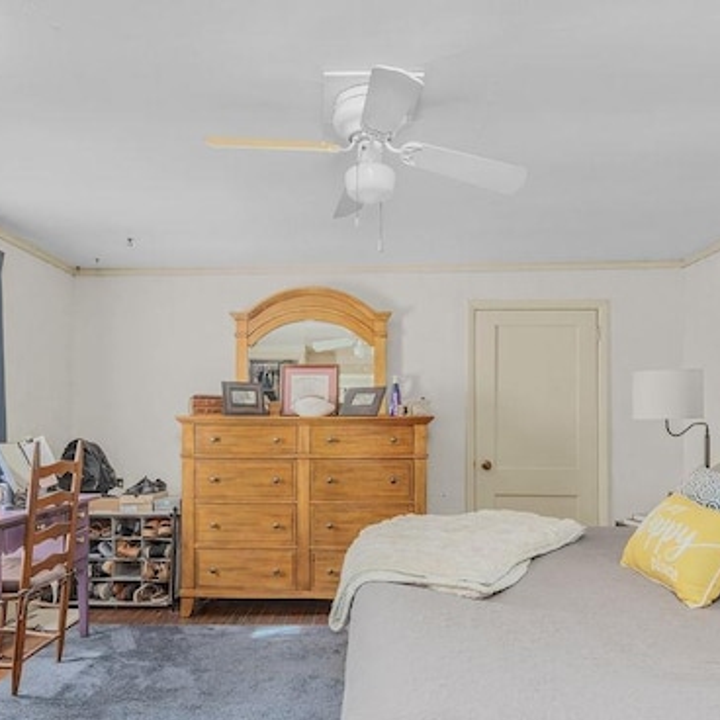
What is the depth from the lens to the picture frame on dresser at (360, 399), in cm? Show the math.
Edges: (342, 401), (383, 400)
Real size across the line of sight: about 26.8 cm
Size in pixels = sqrt((383 - 342)^2 + (401 - 400)^2) = 41 px
Focal length: about 700 px
Distance from the camera = focal length * real size / size in pixels = 700 * 26.8 / 41 = 457.6 cm
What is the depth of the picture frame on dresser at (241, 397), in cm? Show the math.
Edges: (222, 397), (265, 397)
Real size across the line of sight: about 28.0 cm
Size in pixels = 265 - 222 = 43 px
Distance from the camera = focal length * real size / size in pixels = 700 * 28.0 / 43 = 455.8 cm
